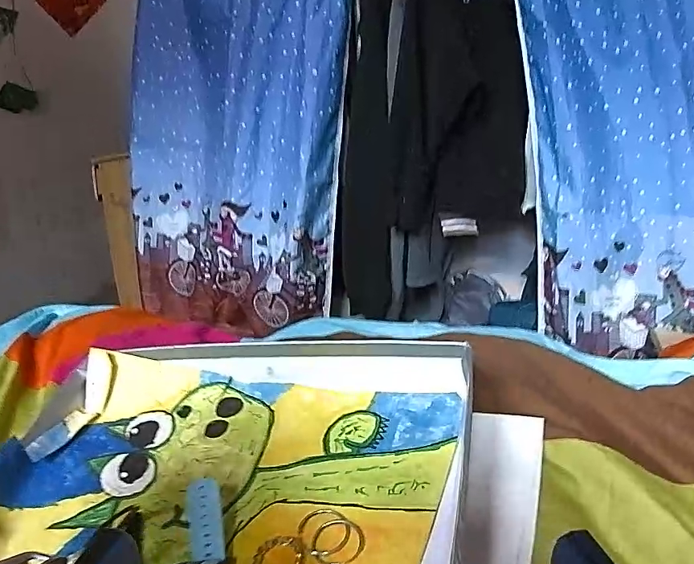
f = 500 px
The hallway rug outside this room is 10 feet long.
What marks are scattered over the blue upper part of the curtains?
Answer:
The blue part of the curtains is scattered with small white dots.
From the camera's point of view, which is nearer: the point at (683, 376) or the point at (589, 106)?
Answer:
The point at (683, 376) is closer to the camera.
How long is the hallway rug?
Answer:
The hallway rug is 10 feet long.
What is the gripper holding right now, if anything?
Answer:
Nothing that can be seen
Report the depth value at the spot at pixel (507, 477).
Answer:
The camera is 10.3 inches from the spot at pixel (507, 477).
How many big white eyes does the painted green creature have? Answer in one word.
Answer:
Two
